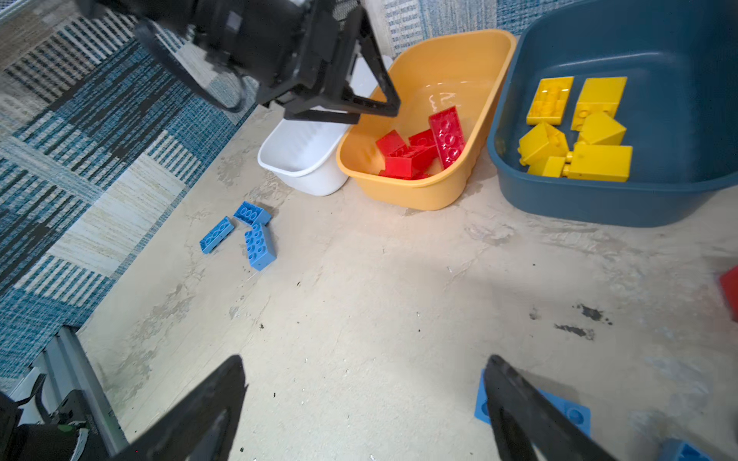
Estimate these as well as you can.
### How far is it from the fingertips to the white tub at [303, 159] (cm)? Just the number.
43.4

